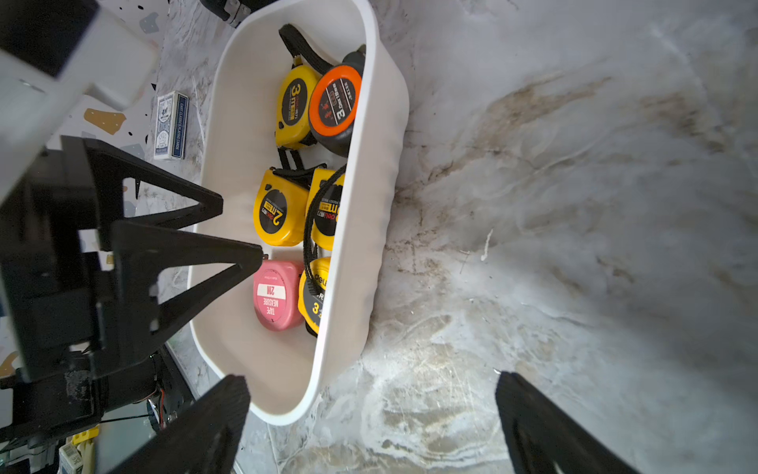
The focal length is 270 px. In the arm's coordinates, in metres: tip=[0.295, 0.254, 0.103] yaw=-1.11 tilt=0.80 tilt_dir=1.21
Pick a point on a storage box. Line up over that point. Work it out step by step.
Storage box: pixel (238, 346)
Spot straight below the gripper: (454, 335)
Gap right in the image ≈ -0.160 m
Gap up in the image ≈ -0.024 m
Image right, in the arm's axes = (cos(yaw), sin(yaw)) = (cos(-1.11), sin(-1.11)) = (0.445, -0.896)
Image up, in the arm's axes = (-sin(yaw), cos(yaw)) = (0.896, 0.445)
Move = gap right × image right + gap up × image up = -0.160 × (0.445, -0.896) + (-0.024) × (0.896, 0.445) = (-0.093, 0.133) m
Goal = tip + move = (0.295, 0.254) + (-0.093, 0.133) = (0.202, 0.387) m
Length of the move = √((-0.093)² + 0.133²) = 0.162 m
Lined up to begin with (within 0.02 m)? 0.162 ≥ 0.02, so no
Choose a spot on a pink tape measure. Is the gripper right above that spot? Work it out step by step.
Pink tape measure: pixel (277, 275)
Spot straight below the gripper: (454, 335)
Gap right in the image ≈ -0.142 m
Gap up in the image ≈ 0.029 m
Image right, in the arm's axes = (cos(yaw), sin(yaw)) = (cos(-1.11), sin(-1.11)) = (0.445, -0.896)
Image up, in the arm's axes = (-sin(yaw), cos(yaw)) = (0.896, 0.445)
Move = gap right × image right + gap up × image up = -0.142 × (0.445, -0.896) + 0.029 × (0.896, 0.445) = (-0.037, 0.140) m
Goal = tip + move = (0.295, 0.254) + (-0.037, 0.140) = (0.258, 0.394) m
Length of the move = √((-0.037)² + 0.140²) = 0.145 m
Lined up (within 0.02 m)? 0.145 ≥ 0.02, so no
